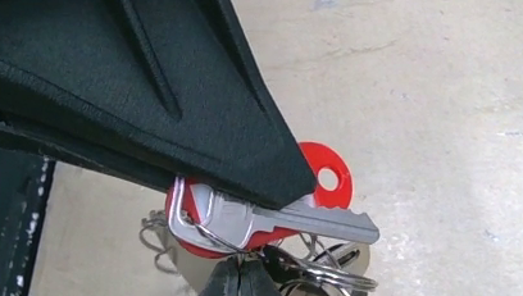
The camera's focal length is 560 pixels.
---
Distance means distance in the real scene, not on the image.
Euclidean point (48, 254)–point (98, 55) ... 21.8 centimetres
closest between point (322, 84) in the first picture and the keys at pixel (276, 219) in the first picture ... the keys at pixel (276, 219) in the first picture
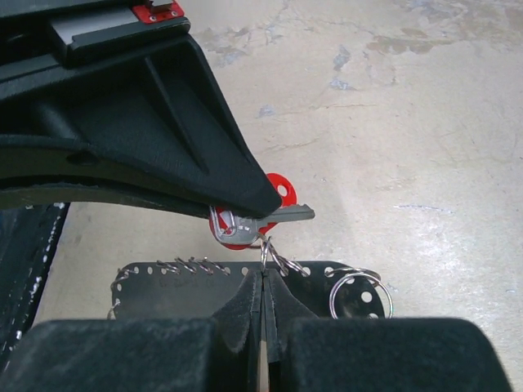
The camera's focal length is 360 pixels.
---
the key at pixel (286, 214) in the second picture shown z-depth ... 16.1 centimetres
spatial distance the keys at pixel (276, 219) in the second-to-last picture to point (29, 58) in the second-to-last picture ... 6.6 centimetres
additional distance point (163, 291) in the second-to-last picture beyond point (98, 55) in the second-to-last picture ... 15.2 centimetres
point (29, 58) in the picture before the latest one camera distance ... 11.8 centimetres
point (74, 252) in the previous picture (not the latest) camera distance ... 30.4 centimetres
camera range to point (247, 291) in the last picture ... 10.9 centimetres
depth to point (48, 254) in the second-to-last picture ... 30.8 centimetres
